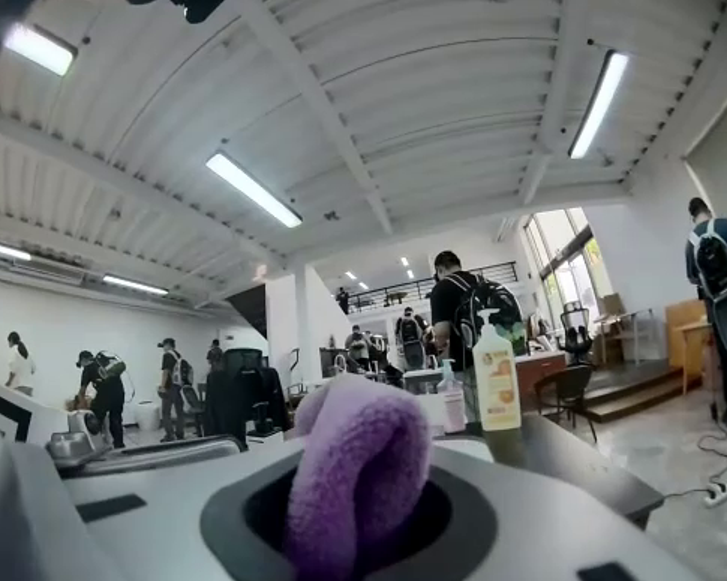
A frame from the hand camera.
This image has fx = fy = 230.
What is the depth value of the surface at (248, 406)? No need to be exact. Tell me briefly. 4 feet or so.
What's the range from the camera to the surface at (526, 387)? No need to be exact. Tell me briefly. The depth is 7 feet.
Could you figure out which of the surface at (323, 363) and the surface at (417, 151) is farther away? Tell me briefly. The surface at (323, 363) is further.
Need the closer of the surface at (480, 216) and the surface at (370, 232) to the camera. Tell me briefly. Pretty sure it's the surface at (480, 216).
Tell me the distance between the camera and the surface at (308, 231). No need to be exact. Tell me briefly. Somewhere near 11 feet.
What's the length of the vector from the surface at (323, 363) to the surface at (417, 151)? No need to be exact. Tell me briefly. I'd say 11 feet.
